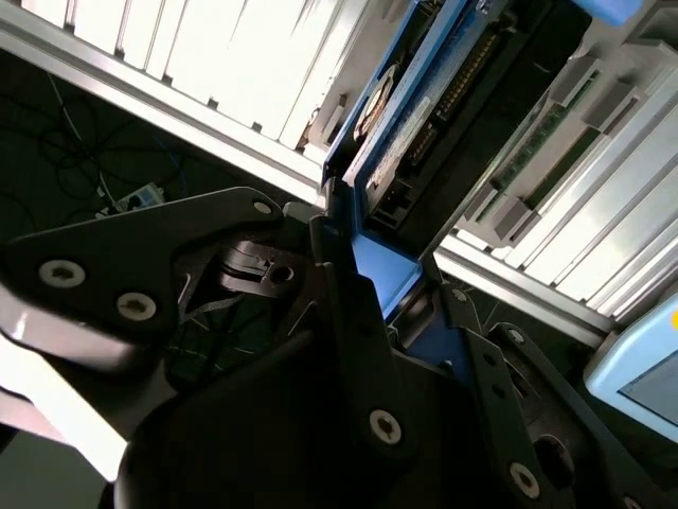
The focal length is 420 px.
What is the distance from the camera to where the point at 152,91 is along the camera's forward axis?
1.118 feet

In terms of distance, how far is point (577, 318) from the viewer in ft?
1.43

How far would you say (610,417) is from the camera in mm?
1652

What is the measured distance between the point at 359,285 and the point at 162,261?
42mm

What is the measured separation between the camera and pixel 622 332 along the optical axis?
0.42 m

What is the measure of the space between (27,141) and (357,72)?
1327mm

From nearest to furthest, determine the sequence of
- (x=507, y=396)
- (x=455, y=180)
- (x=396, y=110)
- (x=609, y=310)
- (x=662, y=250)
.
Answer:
(x=507, y=396) → (x=455, y=180) → (x=396, y=110) → (x=662, y=250) → (x=609, y=310)

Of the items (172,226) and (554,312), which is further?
(554,312)

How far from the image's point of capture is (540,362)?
0.365 ft

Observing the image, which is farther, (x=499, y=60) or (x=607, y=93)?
(x=607, y=93)

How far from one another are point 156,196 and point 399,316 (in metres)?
1.30

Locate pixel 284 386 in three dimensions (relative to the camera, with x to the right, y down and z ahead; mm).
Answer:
(-9, 23, 73)

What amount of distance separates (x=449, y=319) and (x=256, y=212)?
0.191 feet

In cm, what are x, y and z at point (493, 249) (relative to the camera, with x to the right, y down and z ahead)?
(14.9, -0.3, 39.9)

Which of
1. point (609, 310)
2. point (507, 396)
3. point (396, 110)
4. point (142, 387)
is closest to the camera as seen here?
point (142, 387)

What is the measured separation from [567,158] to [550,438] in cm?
30.5

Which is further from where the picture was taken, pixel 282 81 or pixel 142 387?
pixel 282 81

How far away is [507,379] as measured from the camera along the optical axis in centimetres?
9.3

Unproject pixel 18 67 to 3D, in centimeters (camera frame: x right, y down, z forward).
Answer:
(-87.7, -50.9, 114.0)

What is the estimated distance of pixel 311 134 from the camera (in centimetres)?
34.6

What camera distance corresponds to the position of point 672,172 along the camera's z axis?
1.154 ft

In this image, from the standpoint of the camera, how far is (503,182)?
338 millimetres

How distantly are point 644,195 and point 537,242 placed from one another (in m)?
0.10
